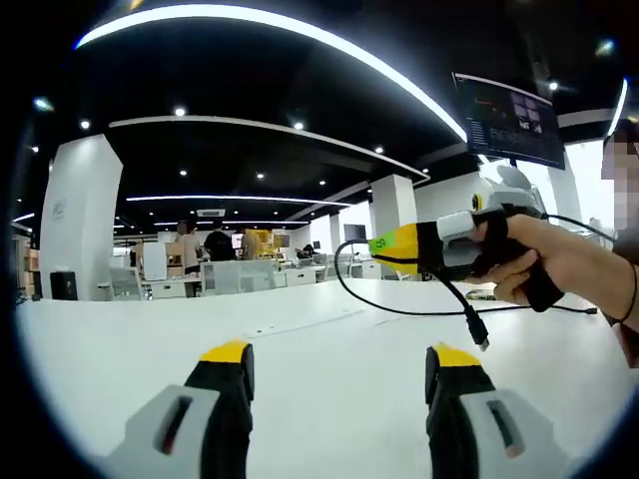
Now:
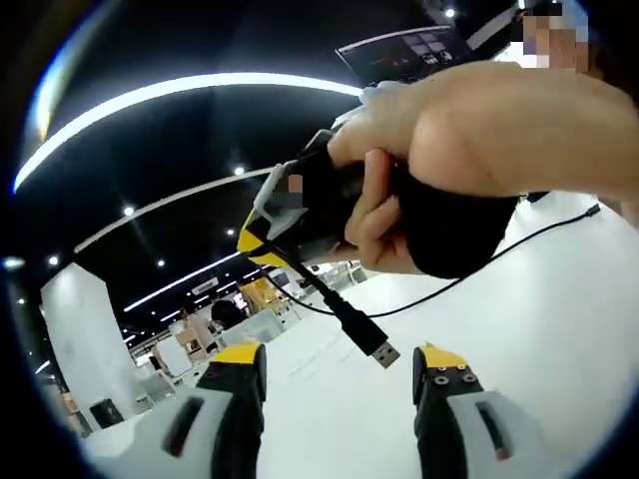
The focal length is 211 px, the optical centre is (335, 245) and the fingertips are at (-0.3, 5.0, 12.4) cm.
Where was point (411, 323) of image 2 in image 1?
[423, 328]
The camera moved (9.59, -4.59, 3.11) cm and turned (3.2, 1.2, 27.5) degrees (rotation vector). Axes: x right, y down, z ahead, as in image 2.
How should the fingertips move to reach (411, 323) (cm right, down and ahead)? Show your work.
Same point in image 1: (423, 328)
Lens distortion: too large to triangulate
Depth ~ 31.0 cm
Right of the camera ~ 12.4 cm
Down from the camera ~ 12.7 cm
Offset = (right, down, depth) - fingertips = (12.4, 12.7, 31.0) - (-0.3, 5.0, 12.4) = (12.7, 7.7, 18.6) cm
Between the fingers? no
